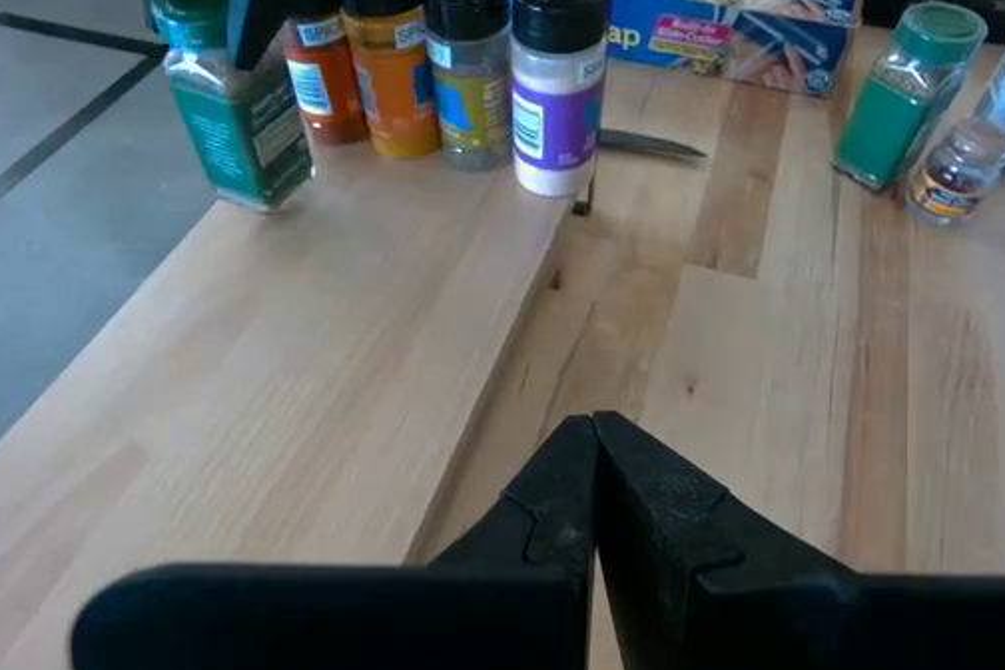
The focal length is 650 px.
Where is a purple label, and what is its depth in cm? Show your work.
Pixel: (563, 124)
Edges: (513, 123), (597, 123)
Size in pixels = 597 − 513 = 84 px
True size ≈ 4.4 cm
Distance from the camera = focal length × true size / size in pixels = 650 × 4.4 / 84 = 34.0 cm
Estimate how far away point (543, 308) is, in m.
0.380
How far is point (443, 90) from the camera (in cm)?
34.7
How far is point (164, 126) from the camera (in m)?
1.774
